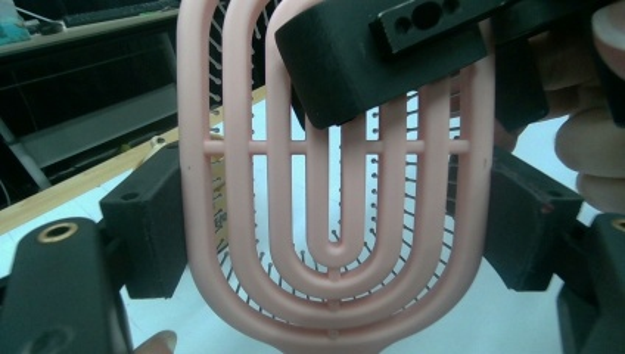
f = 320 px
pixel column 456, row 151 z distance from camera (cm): 7.9
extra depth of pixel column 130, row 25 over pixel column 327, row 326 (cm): 104.3
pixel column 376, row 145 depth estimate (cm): 7.5
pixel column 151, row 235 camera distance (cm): 6.8
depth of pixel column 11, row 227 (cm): 34.7
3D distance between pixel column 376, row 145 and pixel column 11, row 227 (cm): 44.3
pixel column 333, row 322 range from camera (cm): 8.1
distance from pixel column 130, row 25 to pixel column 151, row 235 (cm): 133.9
